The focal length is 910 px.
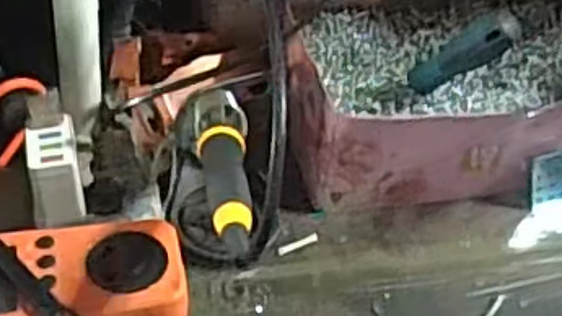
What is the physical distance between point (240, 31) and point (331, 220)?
0.159 metres

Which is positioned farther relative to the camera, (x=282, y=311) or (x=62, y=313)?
(x=282, y=311)

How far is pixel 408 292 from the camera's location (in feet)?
1.858

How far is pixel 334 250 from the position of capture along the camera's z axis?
1.942ft

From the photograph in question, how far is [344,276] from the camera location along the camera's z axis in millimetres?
567

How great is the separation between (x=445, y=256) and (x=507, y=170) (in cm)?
7.6

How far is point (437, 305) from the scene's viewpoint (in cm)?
56.1

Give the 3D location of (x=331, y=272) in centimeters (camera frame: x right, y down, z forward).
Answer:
(3.1, 7.1, 56.7)

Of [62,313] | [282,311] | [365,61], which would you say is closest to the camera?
[62,313]

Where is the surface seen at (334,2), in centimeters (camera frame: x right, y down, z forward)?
(3.9, -11.2, 65.8)

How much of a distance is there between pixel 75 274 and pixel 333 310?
162 mm

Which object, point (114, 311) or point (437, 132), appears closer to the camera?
point (114, 311)

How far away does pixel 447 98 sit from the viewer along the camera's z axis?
2.003 feet

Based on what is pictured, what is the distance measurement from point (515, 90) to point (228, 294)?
24.1 cm

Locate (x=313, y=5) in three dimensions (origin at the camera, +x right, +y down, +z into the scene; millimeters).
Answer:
(23, -109, 651)

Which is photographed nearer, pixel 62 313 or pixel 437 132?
pixel 62 313

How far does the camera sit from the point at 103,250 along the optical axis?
47.8 centimetres

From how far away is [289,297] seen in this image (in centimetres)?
55.1

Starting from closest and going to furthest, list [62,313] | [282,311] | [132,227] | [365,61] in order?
[62,313] < [132,227] < [282,311] < [365,61]

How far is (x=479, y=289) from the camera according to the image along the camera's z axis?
1.897 feet

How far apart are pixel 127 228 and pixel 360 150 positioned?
0.164m

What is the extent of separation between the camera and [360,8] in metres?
0.665

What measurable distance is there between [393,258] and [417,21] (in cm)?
18.9
